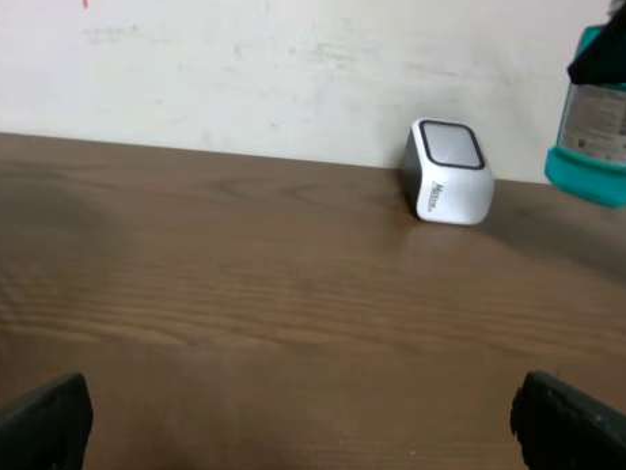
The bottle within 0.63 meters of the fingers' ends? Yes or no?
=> Yes
